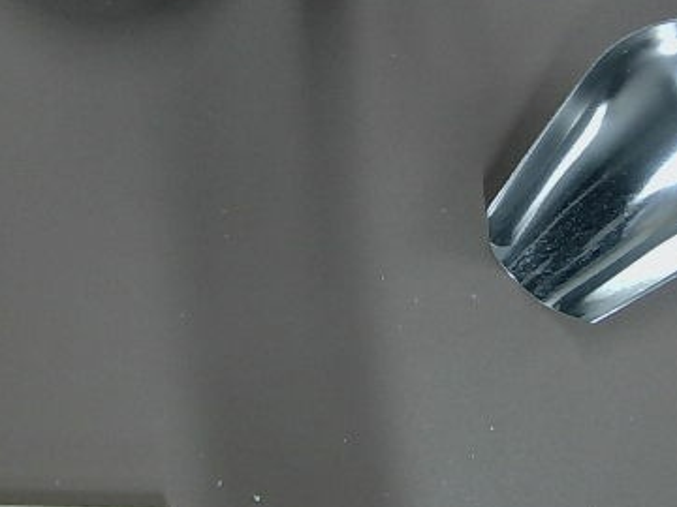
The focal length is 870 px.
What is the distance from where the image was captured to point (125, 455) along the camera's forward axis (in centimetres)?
43.3

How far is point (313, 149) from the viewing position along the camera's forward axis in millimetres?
408

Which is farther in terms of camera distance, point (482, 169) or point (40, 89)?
point (40, 89)

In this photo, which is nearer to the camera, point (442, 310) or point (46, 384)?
point (442, 310)

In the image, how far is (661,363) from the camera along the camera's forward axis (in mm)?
393

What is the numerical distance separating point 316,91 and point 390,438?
16.7cm

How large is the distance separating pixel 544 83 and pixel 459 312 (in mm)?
113

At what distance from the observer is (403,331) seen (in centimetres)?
40.9

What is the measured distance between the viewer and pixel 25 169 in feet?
1.41

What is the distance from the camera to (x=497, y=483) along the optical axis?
0.41 metres

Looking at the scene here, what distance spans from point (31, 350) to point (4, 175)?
0.279 ft

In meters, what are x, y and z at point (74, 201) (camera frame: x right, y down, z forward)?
(-0.126, -0.025, 0.426)

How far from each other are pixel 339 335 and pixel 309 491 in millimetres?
75

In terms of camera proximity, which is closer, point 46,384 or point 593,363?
point 593,363

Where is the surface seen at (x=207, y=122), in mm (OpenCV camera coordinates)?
(-62, -62, 414)

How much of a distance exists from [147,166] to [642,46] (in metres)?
0.23

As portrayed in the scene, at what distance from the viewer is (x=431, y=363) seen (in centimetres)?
40.8

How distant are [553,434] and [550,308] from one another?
5.8 cm

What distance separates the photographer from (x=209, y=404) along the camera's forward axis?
0.42m

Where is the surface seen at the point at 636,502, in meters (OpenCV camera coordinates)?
(0.137, 0.114, 0.400)

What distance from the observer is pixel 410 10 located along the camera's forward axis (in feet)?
1.30
